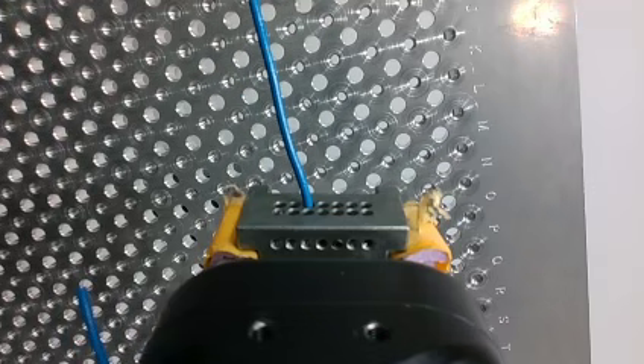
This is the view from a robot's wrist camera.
Question: Of pixel column 459, row 44 and the connector at column 319, row 220, which sits deeper in the scene? Reply in plain English.
Answer: Looks like pixel column 459, row 44.

Question: Which of these is closer to the viewer: pixel column 263, row 199 or pixel column 445, row 49? Reply in plain English.
Answer: That's pixel column 263, row 199.

Question: what's the real distance the connector at column 319, row 220 to pixel column 597, row 38
Answer in inches. Reply in plain English.
Answer: Around 8.0 inches, point to point.

Question: Quick one: depth of pixel column 263, row 263? Answer in inches. Reply in plain English.
Answer: It's roughly 3.4 inches from the lens.

